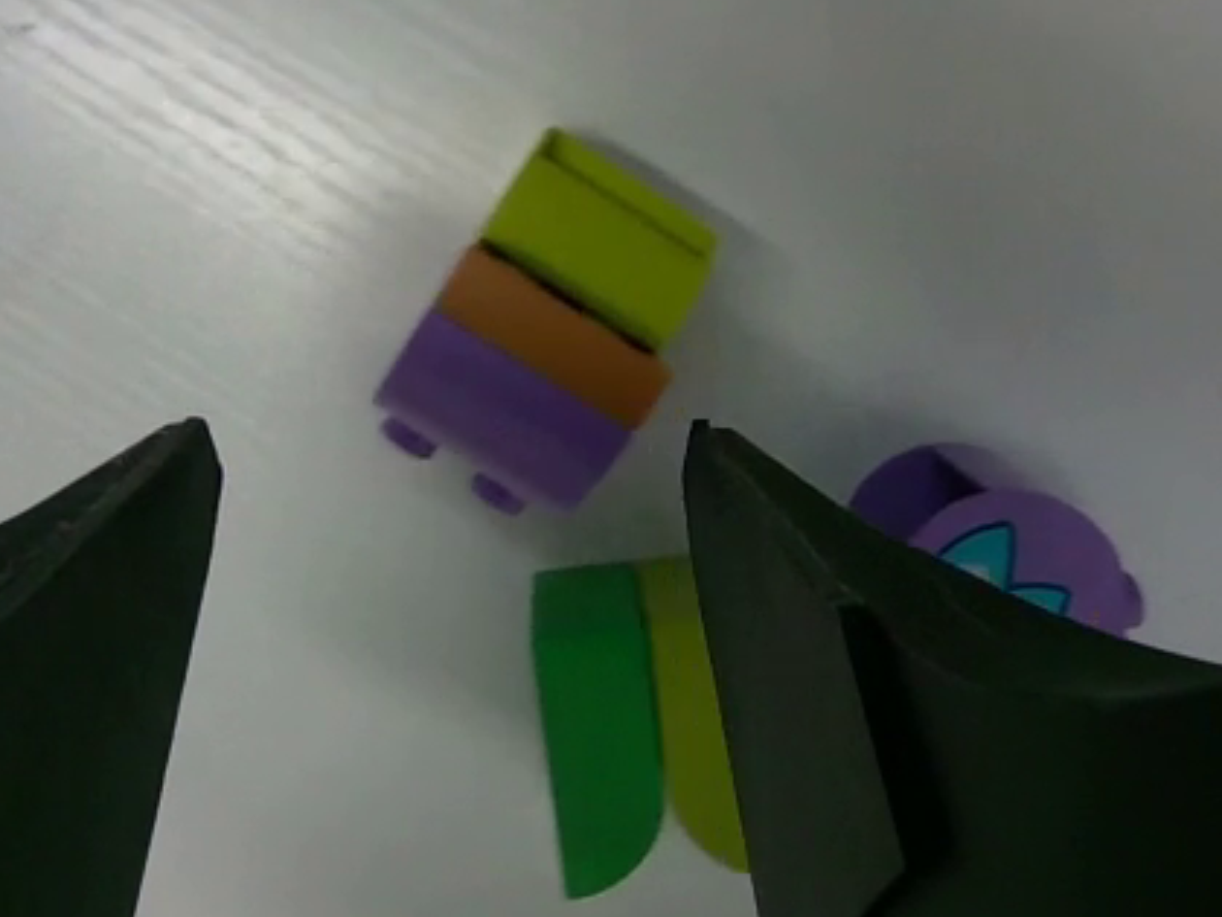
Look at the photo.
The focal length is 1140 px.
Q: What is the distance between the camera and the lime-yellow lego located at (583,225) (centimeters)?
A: The range from the camera to the lime-yellow lego located at (583,225) is 18.3 centimeters.
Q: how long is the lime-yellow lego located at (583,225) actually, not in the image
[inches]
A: Based on the photo, the length of the lime-yellow lego located at (583,225) is estimated at 1.4 inches.
